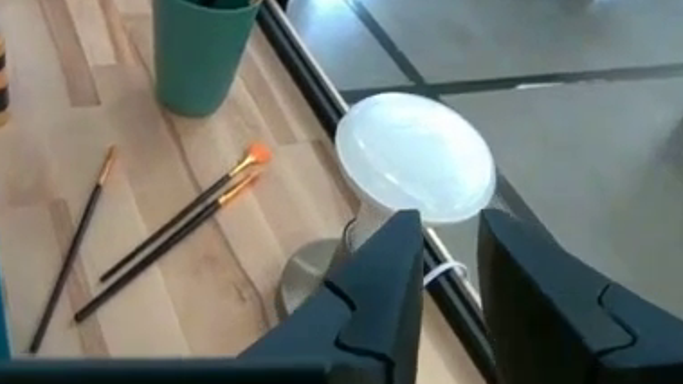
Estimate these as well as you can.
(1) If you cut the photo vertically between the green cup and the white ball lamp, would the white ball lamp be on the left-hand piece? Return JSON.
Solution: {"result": "no"}
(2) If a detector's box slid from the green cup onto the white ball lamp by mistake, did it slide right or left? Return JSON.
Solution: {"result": "right"}
